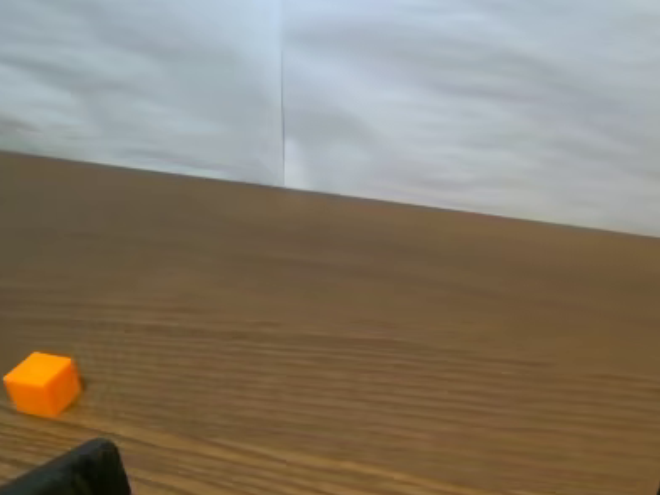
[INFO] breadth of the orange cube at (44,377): 41 millimeters
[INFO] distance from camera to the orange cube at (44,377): 323 millimeters
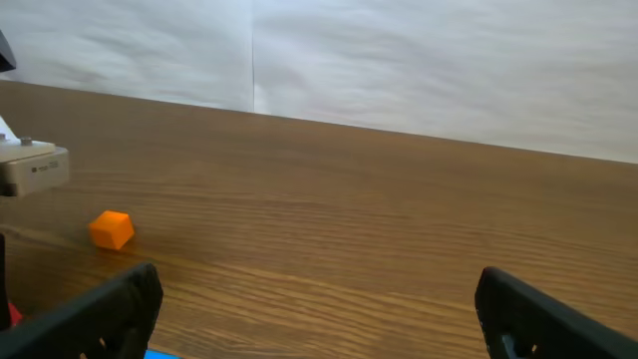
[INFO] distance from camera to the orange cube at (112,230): 320 millimeters
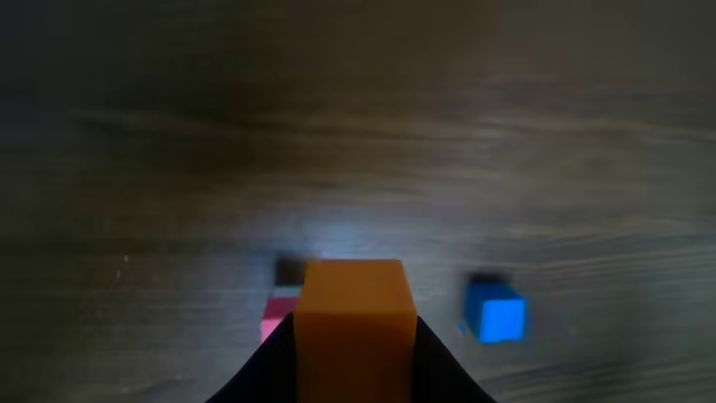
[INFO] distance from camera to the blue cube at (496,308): 208 millimeters
